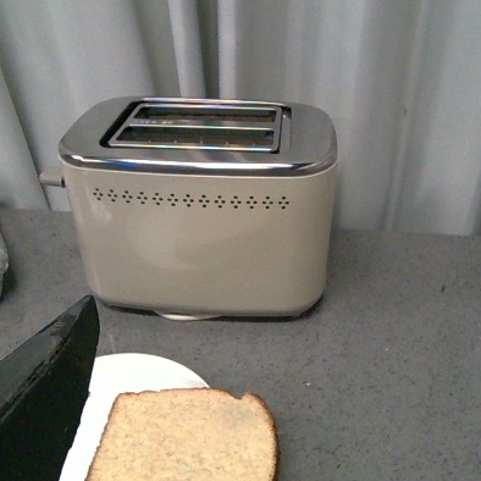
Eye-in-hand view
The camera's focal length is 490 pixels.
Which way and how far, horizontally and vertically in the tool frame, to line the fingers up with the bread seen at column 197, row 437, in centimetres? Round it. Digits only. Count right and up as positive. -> -5, -25
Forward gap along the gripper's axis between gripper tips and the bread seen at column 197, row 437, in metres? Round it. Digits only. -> 0.14
